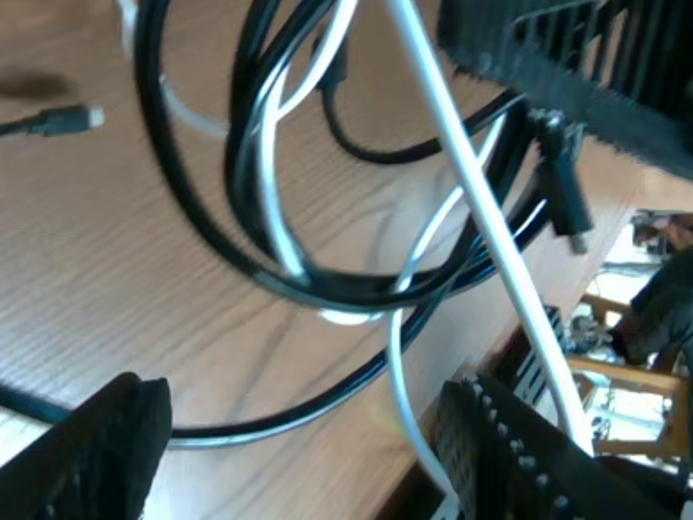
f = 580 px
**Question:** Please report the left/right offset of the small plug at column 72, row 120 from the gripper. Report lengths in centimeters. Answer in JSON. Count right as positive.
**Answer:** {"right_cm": -9.8}

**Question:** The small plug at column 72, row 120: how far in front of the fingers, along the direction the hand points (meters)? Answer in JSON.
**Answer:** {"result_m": 0.160}

